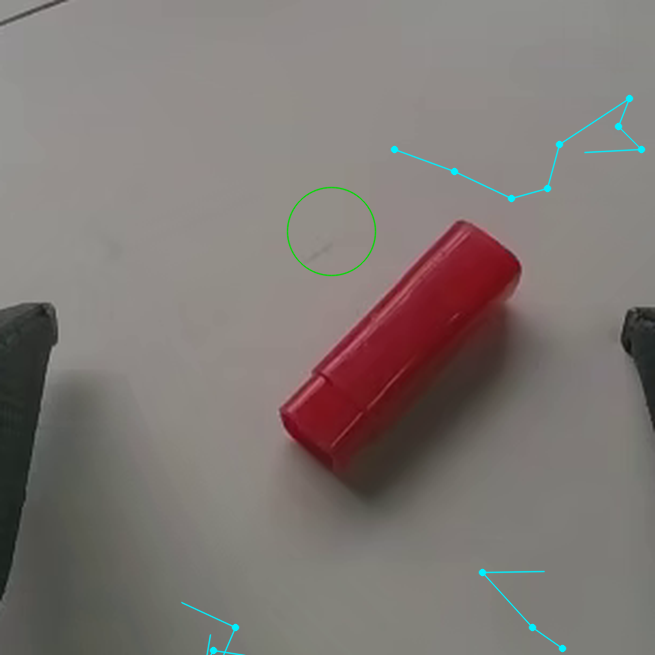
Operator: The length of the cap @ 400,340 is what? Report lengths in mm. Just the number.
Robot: 34
